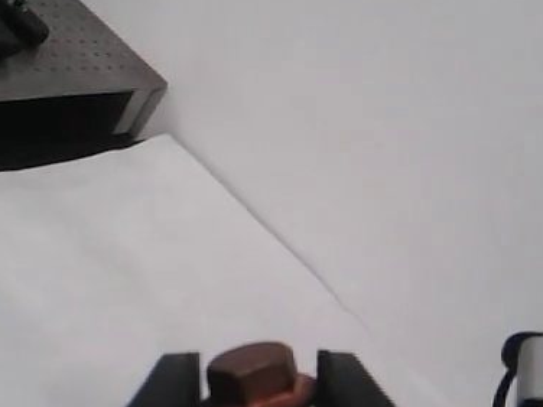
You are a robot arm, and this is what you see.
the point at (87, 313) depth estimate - 59.5 centimetres
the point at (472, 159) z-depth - 73.7 centimetres
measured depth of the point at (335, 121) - 80.2 centimetres
